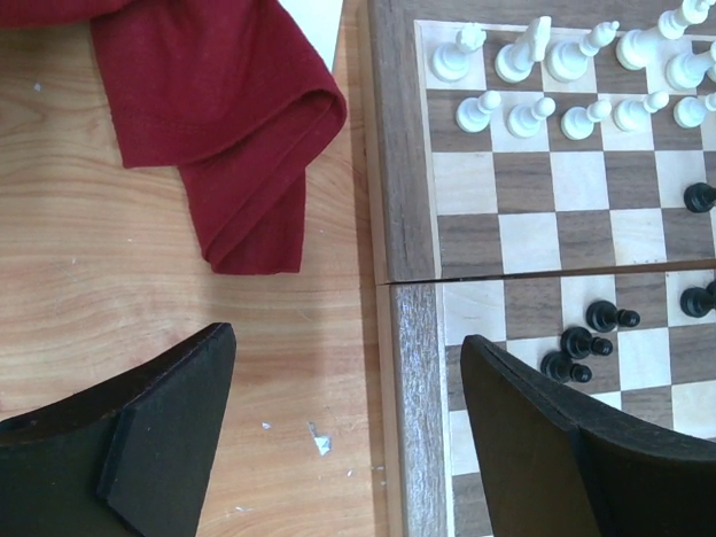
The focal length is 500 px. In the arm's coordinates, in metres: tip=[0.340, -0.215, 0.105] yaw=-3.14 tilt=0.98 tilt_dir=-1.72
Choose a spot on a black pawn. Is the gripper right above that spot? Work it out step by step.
Black pawn: at (702, 195)
Where the gripper would land: (306, 335)
Offset right in the picture ≈ 0.196 m
Offset up in the picture ≈ 0.074 m
Picture right, in the arm's axes = (cos(yaw), sin(yaw)) = (cos(-3.14), sin(-3.14)) = (-1.000, -0.002)
Picture up, in the arm's axes = (-sin(yaw), cos(yaw)) = (0.002, -1.000)
Move = offset right · picture right + offset up · picture up = 0.196 · (-1.000, -0.002) + 0.074 · (0.002, -1.000) = (-0.196, -0.074) m
Target = tip + move = (0.340, -0.215) + (-0.196, -0.074) = (0.144, -0.289) m
Length of the move = √((-0.196)² + (-0.074)²) = 0.210 m
Lined up (within 0.02 m)? 0.210 ≥ 0.02, so no
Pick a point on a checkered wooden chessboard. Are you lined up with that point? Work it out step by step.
Checkered wooden chessboard: at (551, 201)
Where the gripper would land: (306, 335)
Offset right in the picture ≈ 0.113 m
Offset up in the picture ≈ 0.067 m
Picture right, in the arm's axes = (cos(yaw), sin(yaw)) = (cos(-3.14), sin(-3.14)) = (-1.000, -0.002)
Picture up, in the arm's axes = (-sin(yaw), cos(yaw)) = (0.002, -1.000)
Move = offset right · picture right + offset up · picture up = 0.113 · (-1.000, -0.002) + 0.067 · (0.002, -1.000) = (-0.113, -0.067) m
Target = tip + move = (0.340, -0.215) + (-0.113, -0.067) = (0.227, -0.282) m
Length of the move = √((-0.113)² + (-0.067)²) = 0.131 m
Lined up (within 0.02 m)? 0.131 ≥ 0.02, so no
